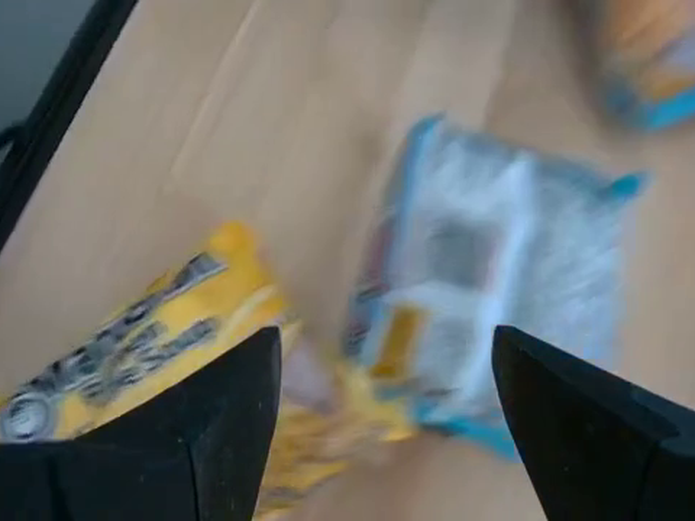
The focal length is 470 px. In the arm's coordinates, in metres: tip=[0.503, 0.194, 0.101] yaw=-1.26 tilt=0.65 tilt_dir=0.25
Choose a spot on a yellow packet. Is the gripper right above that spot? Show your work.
Yellow packet: pixel (136, 361)
Going straight down, the gripper lands at: (365, 369)
Error right in the picture: about -0.082 m
Error up in the picture: about 0.000 m
Picture right, in the arm's axes = (cos(yaw), sin(yaw)) = (cos(-1.26), sin(-1.26)) = (0.306, -0.952)
Picture up, in the arm's axes = (-sin(yaw), cos(yaw)) = (0.952, 0.306)
Move = error right * picture right + error up * picture up = -0.082 * (0.306, -0.952) + 0.000 * (0.952, 0.306) = (-0.025, 0.078) m
Goal = tip + move = (0.503, 0.194) + (-0.025, 0.078) = (0.478, 0.272) m
Length of the move = sqrt((-0.025)^2 + 0.078^2) = 0.082 m
Lined up (within 0.02 m)? 0.082 >= 0.02, so no
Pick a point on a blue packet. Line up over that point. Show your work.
Blue packet: pixel (490, 275)
Going straight down, the gripper lands at: (365, 369)
Error right in the picture: about 0.048 m
Error up in the picture: about 0.036 m
Picture right, in the arm's axes = (cos(yaw), sin(yaw)) = (cos(-1.26), sin(-1.26)) = (0.306, -0.952)
Picture up, in the arm's axes = (-sin(yaw), cos(yaw)) = (0.952, 0.306)
Move = error right * picture right + error up * picture up = 0.048 * (0.306, -0.952) + 0.036 * (0.952, 0.306) = (0.049, -0.035) m
Goal = tip + move = (0.503, 0.194) + (0.049, -0.035) = (0.552, 0.159) m
Length of the move = sqrt(0.049^2 + (-0.035)^2) = 0.060 m
Lined up already (within 0.02 m)? 0.060 >= 0.02, so no
